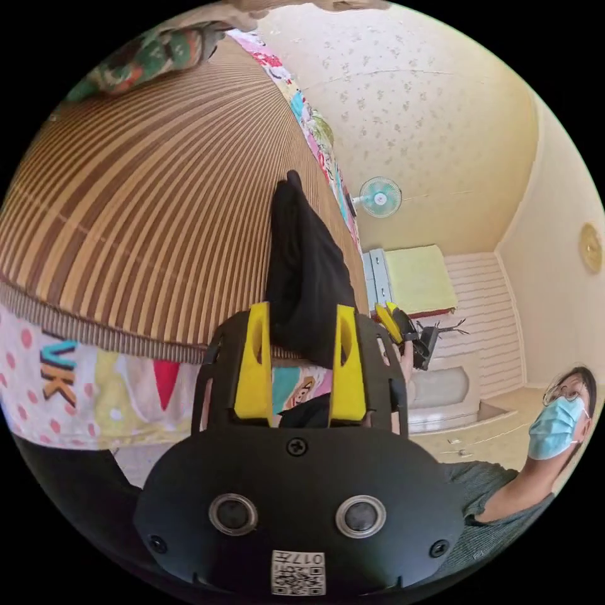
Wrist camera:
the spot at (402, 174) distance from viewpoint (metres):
1.5
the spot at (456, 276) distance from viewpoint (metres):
2.6
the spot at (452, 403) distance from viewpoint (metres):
2.1
